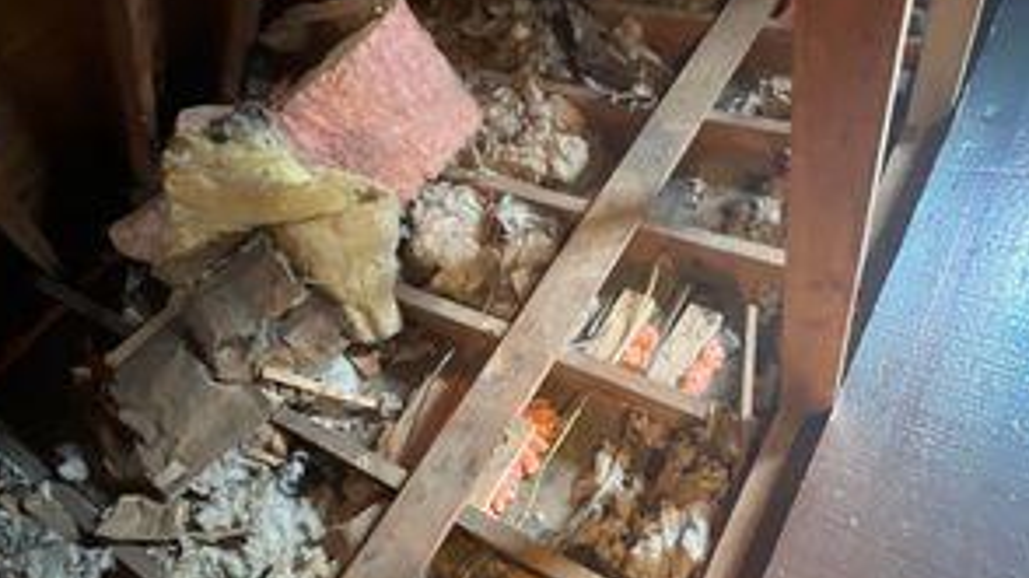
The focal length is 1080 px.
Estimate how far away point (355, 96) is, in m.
1.941
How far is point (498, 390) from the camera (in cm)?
179.2
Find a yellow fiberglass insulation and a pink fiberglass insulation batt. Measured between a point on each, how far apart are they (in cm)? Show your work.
Yellow fiberglass insulation: at (285, 204), depth ≈ 182.1 cm
Pink fiberglass insulation batt: at (383, 103), depth ≈ 198.3 cm
Difference in the image plane ≈ 24.6 cm
Depth difference = 198.3 − 182.1 = 16.2 cm
Distance = √(difference in the image plane² + depth difference²) = √(24.6² + 16.2²) = 29.5 cm
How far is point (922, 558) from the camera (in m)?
1.453
